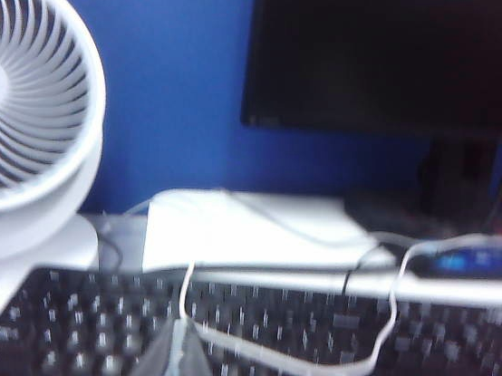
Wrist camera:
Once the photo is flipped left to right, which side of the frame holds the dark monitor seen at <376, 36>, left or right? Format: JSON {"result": "left"}
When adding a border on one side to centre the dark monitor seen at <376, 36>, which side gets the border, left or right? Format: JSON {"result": "right"}
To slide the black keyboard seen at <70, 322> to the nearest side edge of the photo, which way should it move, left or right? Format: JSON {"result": "left"}
